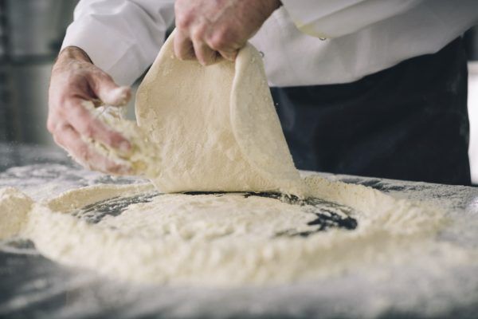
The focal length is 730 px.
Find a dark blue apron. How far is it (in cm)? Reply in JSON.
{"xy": [385, 121], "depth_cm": 110.8}
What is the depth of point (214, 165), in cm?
92.4
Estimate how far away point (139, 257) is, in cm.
68.0
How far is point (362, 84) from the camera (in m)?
1.088
